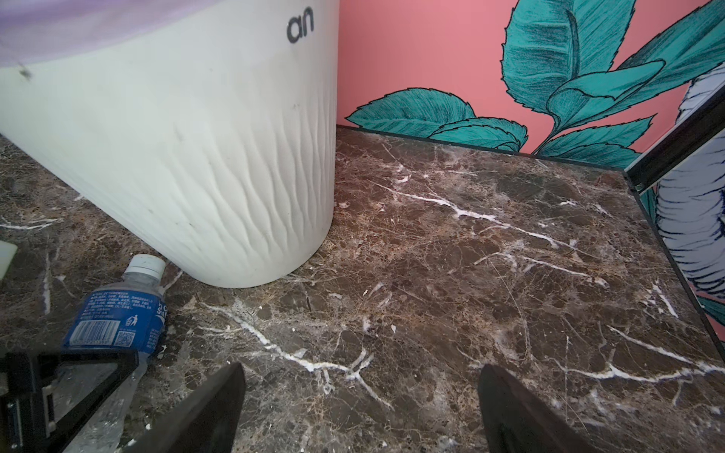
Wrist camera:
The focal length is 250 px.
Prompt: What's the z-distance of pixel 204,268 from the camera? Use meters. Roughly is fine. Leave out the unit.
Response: 0.25

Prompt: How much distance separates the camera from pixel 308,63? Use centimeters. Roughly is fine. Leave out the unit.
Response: 15

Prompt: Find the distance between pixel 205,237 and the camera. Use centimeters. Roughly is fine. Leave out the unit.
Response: 20

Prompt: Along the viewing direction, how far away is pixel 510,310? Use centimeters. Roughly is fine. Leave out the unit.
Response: 30

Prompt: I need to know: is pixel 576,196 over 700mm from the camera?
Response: no

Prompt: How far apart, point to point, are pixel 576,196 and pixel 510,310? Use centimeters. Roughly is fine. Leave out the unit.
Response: 24

